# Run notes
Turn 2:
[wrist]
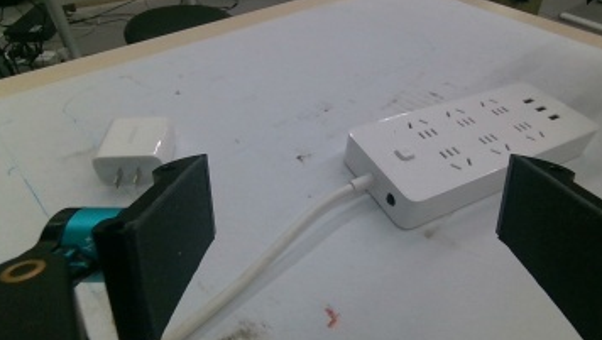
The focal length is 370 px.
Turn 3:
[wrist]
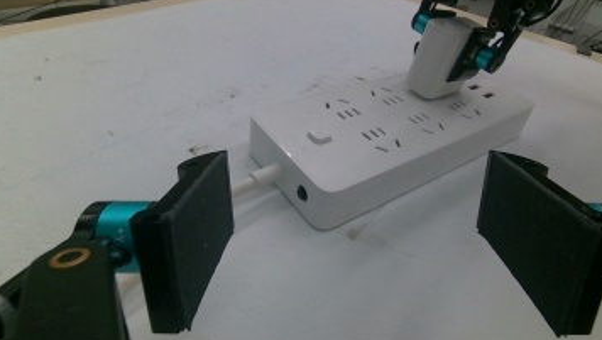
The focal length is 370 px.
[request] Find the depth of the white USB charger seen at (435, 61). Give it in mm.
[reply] 254
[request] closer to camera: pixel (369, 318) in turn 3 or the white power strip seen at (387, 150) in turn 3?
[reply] pixel (369, 318) in turn 3
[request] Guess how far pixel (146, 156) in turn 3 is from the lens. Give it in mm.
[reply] 237
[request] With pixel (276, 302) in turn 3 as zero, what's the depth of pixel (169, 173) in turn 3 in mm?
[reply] 59
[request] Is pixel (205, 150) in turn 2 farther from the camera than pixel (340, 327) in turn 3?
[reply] Yes
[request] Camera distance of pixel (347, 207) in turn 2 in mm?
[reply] 268
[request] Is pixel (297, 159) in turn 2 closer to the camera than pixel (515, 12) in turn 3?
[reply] No
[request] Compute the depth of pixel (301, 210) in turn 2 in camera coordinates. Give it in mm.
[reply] 266
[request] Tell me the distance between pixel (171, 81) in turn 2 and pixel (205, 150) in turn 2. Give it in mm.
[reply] 122
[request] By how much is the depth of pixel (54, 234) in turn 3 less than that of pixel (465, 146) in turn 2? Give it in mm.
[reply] 92
